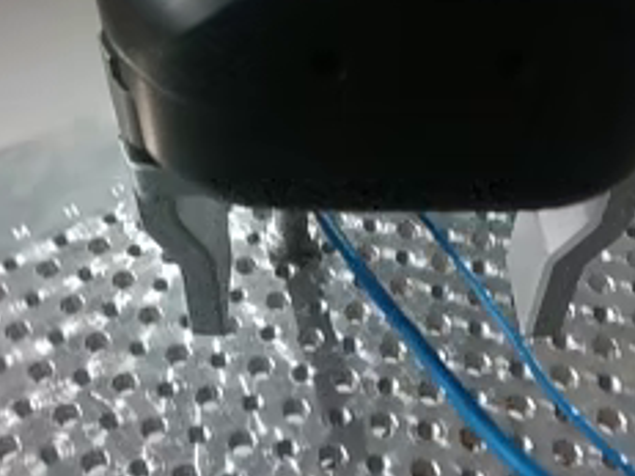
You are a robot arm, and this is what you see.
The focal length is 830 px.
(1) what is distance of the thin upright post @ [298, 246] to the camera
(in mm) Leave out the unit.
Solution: 308
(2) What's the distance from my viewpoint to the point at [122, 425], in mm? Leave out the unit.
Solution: 262
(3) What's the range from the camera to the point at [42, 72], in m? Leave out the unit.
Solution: 0.390
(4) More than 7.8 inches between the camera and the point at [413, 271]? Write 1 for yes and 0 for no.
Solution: 1
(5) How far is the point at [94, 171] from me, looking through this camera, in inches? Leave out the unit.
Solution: 13.4
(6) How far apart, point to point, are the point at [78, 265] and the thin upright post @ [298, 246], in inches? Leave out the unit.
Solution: 3.2
